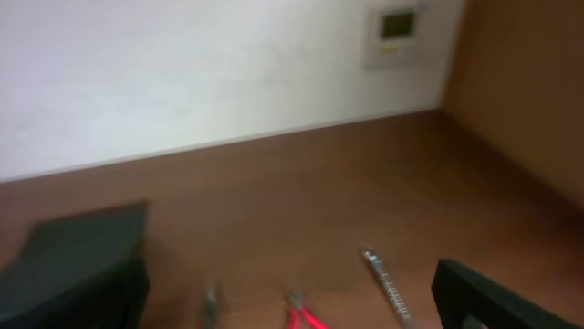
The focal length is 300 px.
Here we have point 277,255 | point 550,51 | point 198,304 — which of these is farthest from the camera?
point 550,51

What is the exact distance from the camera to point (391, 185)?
1.832 feet

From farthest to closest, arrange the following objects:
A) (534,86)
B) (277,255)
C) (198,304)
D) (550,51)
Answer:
1. (534,86)
2. (550,51)
3. (277,255)
4. (198,304)

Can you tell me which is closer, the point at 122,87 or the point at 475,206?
the point at 475,206

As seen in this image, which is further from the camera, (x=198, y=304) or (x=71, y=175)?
(x=71, y=175)

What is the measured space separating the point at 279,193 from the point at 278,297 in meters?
0.203

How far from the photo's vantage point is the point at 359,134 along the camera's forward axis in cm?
70.1

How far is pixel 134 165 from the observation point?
655mm

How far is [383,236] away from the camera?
0.468 m

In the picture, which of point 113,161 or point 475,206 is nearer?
point 475,206

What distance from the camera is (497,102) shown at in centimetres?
61.1

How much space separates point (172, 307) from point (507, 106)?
699mm

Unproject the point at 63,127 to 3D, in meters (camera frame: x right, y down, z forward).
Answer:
(-0.463, -0.073, 0.600)

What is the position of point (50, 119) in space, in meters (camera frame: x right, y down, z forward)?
(-0.477, -0.088, 0.585)

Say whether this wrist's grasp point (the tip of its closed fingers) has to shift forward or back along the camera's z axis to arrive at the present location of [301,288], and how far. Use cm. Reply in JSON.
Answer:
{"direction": "forward", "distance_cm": 31.1}

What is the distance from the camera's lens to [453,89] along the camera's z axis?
721 mm

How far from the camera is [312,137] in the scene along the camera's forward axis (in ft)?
2.313

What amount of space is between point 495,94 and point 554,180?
0.199m

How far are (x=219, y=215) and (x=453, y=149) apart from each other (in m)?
0.507

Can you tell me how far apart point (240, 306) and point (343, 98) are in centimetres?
51.0

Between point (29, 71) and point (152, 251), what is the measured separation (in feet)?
1.317

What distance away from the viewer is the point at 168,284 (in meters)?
0.422

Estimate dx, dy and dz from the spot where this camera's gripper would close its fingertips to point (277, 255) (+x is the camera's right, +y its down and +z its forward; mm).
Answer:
(-17, 105, 357)

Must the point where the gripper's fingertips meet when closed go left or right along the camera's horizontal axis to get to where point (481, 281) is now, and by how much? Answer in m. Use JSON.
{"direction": "right", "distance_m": 0.049}

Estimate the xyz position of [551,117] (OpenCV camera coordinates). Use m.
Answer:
(0.459, -0.080, 0.513)

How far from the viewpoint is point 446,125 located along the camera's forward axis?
71.1cm

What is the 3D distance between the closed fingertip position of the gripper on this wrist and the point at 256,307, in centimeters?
33.5
